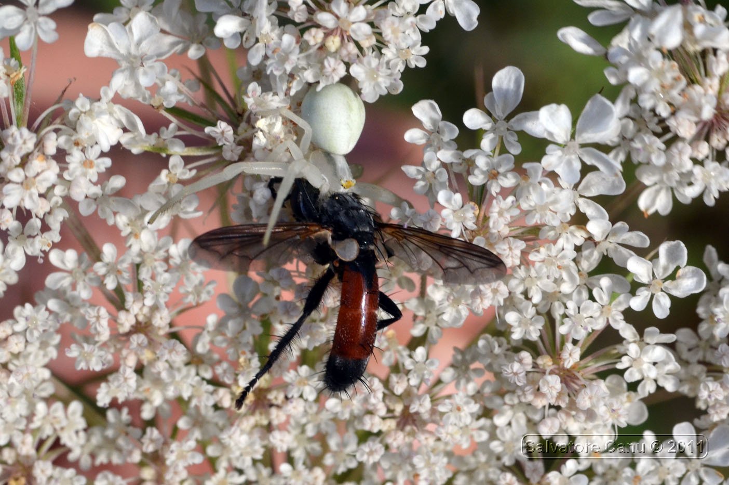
The camera's distance to the white crab spider at 320,166 comes out to 6 cm.
The fly at 345,262 appears at a camera distance of 6 cm.
Pixel 295,158 appears at a camera distance of 6 cm.
The camera sees pixel 444,387 at a depth of 7 cm.
Looking through the camera, pixel 704,396 is about 6 cm away.
The picture puts pixel 45,416 at a depth of 7 cm.
Pixel 295,158 lies at a distance from pixel 444,387 of about 2 cm.
